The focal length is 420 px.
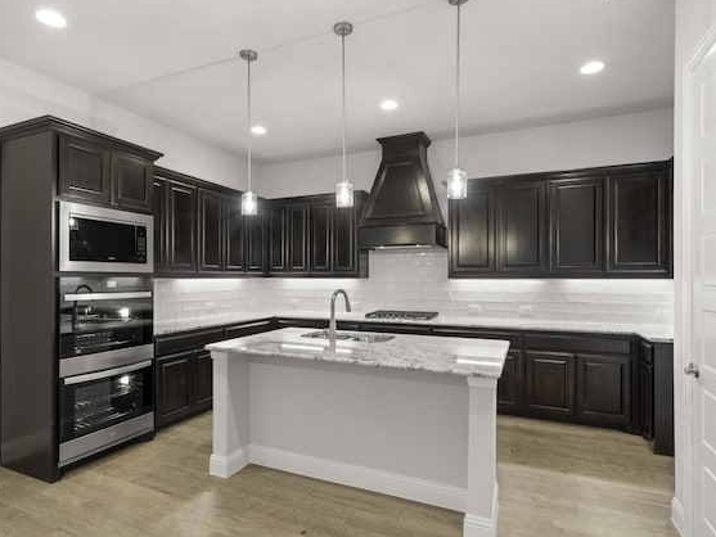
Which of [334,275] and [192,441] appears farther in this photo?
[334,275]

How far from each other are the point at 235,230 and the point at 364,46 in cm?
285

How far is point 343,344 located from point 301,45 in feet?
7.14

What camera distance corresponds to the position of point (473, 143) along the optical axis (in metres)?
5.03

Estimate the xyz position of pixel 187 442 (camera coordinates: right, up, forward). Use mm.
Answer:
(-1482, -1507, 3584)

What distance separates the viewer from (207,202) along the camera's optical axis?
4.67 metres

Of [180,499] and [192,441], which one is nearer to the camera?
[180,499]

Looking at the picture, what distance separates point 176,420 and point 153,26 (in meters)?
3.35

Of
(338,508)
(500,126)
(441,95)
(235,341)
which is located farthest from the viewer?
(500,126)

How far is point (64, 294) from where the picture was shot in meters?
2.89

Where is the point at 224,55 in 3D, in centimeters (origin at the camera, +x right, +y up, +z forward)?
(-102, 161, 315)

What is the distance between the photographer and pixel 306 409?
3028mm

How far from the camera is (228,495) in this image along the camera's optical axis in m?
2.71

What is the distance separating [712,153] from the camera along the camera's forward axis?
2062mm

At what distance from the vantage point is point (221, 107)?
4.09 m

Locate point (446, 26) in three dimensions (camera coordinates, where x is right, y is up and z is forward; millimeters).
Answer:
(588, 1615, 2814)

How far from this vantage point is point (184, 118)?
4380 millimetres

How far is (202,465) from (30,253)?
1992 millimetres

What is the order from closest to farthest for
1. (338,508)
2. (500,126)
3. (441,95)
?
(338,508) → (441,95) → (500,126)

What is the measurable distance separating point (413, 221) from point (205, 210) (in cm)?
233

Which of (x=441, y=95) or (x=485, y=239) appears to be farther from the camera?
(x=485, y=239)

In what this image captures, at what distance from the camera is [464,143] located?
5.05 m

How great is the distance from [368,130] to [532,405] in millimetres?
3398
